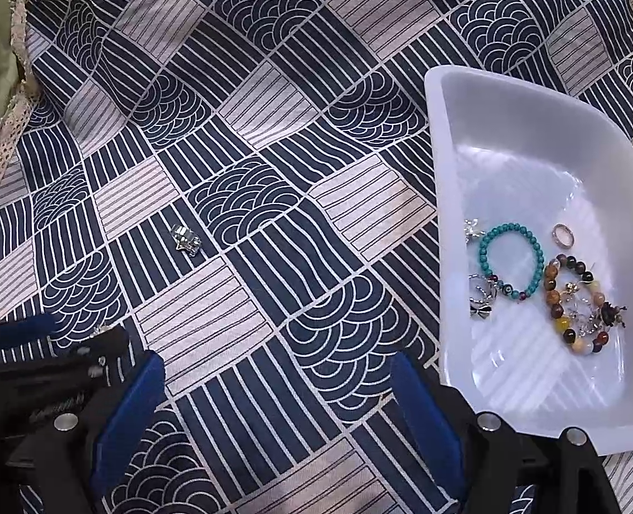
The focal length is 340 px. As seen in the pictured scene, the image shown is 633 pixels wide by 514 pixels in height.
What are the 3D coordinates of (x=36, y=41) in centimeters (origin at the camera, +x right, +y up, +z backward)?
(-30.3, 24.9, -22.9)

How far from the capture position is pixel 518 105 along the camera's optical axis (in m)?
0.245

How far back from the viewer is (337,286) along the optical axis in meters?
0.216

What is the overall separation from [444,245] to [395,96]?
0.190m

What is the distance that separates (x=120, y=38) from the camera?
248 mm

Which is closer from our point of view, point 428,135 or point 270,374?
point 270,374

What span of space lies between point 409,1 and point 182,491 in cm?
38.7

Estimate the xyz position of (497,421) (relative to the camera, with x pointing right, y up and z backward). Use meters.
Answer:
(0.049, -0.042, -0.073)

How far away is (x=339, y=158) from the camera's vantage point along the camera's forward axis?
270 mm

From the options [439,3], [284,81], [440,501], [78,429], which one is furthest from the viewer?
[284,81]

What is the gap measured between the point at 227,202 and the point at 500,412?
24.2 centimetres

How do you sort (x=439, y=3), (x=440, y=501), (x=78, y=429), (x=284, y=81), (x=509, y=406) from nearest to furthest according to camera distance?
(x=78, y=429) → (x=440, y=501) → (x=509, y=406) → (x=439, y=3) → (x=284, y=81)

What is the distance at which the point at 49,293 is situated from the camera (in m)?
0.214

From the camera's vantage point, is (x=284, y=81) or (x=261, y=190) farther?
(x=284, y=81)

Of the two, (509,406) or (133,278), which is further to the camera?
(133,278)

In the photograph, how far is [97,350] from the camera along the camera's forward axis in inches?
6.00

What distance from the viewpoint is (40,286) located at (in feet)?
0.716

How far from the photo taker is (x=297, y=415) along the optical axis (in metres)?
0.174

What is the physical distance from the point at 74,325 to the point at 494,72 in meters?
0.403

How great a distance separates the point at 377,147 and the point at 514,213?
0.127 meters

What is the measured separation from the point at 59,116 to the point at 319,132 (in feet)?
1.016

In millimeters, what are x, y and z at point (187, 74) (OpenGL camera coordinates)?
(-120, 179, -283)

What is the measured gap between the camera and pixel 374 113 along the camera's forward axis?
0.297 m
